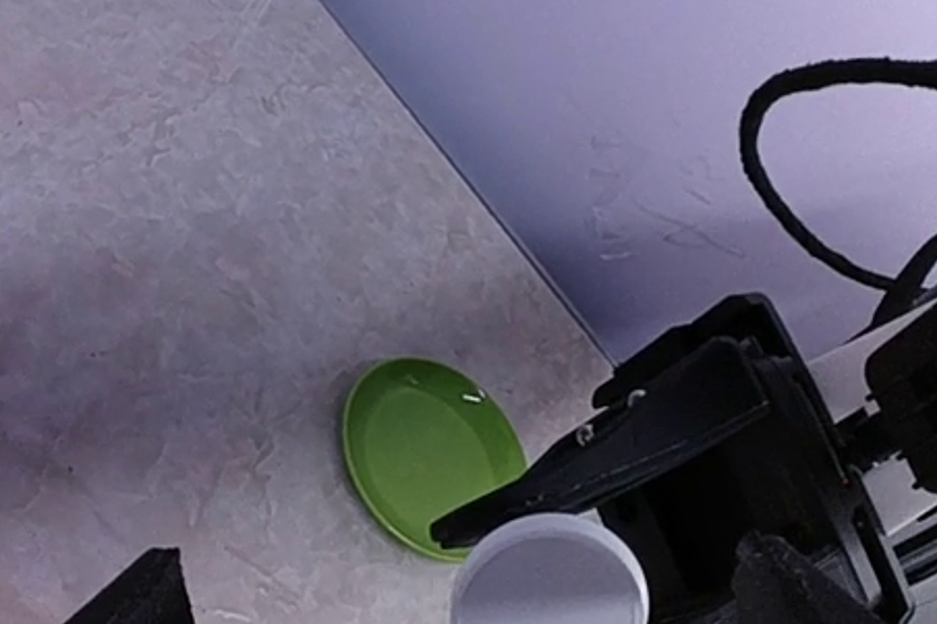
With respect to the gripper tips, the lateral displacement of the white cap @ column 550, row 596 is 12 millimetres right.
